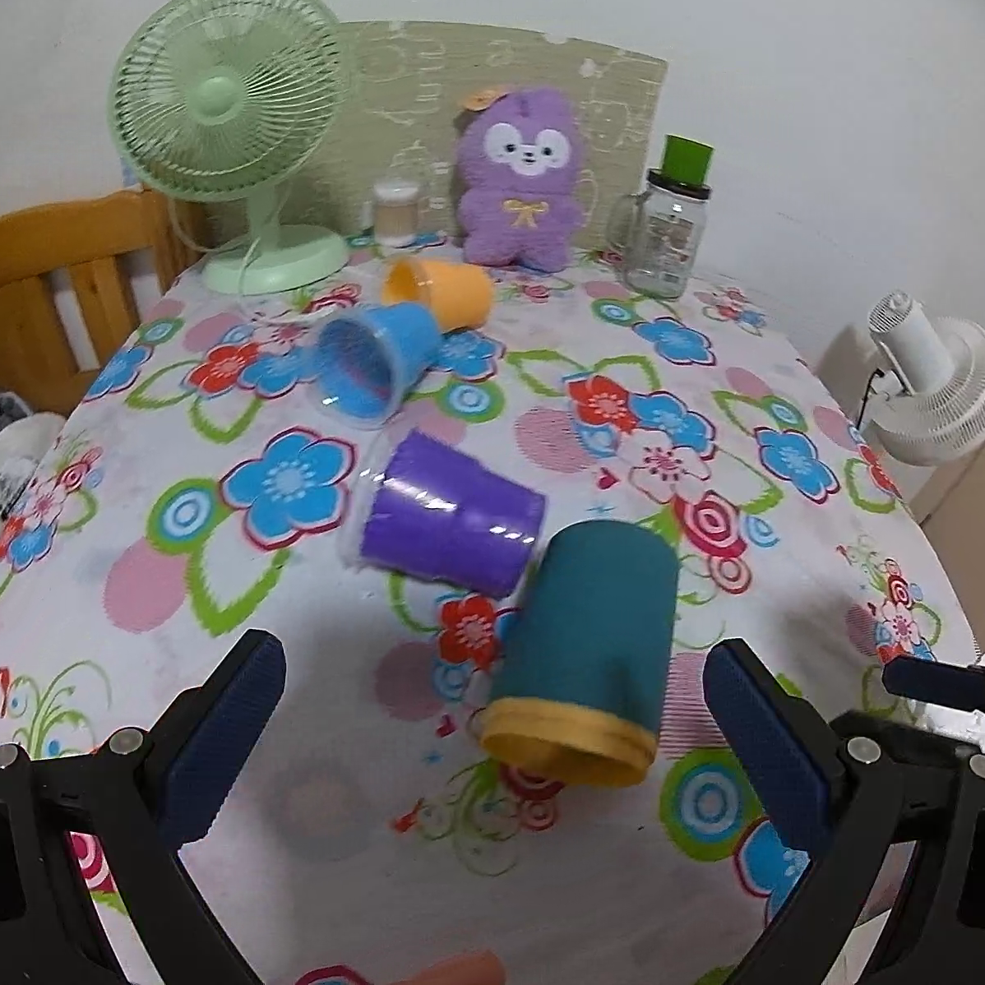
Q: Which is the smaller physical object here, the purple cup at column 446, row 519 or the purple plush toy at column 520, row 155?
A: the purple cup
Q: To reach the purple plush toy at column 520, row 155, does the flowered cloth at column 369, row 849 need to go left or right, judging by the image?
A: right
Q: In the picture, is the blue cup at column 364, row 389 further left or further right than the purple plush toy at column 520, row 155?
A: left
